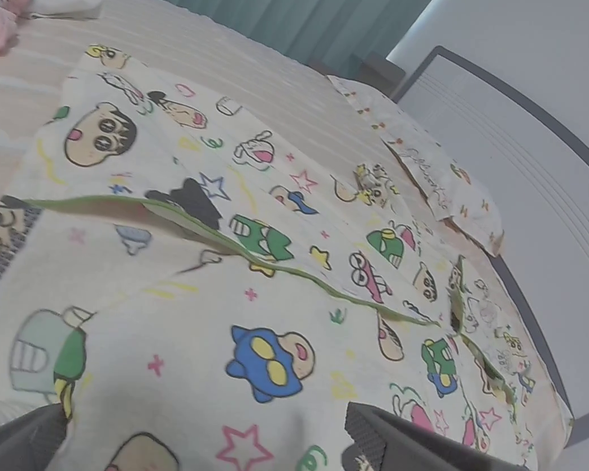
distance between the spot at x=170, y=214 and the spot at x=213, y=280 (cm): 4.1
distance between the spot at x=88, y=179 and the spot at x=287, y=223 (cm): 14.3
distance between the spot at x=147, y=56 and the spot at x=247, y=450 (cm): 43.8
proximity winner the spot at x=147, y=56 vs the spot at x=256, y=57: spot at x=147, y=56
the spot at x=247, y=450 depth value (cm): 9.7
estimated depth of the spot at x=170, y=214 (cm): 14.0
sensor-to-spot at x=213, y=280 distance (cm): 13.6
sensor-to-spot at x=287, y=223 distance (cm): 22.7
